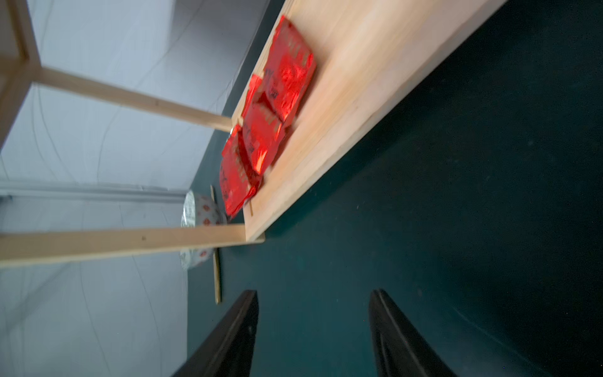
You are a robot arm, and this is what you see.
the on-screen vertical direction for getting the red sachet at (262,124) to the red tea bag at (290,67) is up
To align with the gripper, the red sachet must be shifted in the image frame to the right.
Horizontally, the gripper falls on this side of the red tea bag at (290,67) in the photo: right
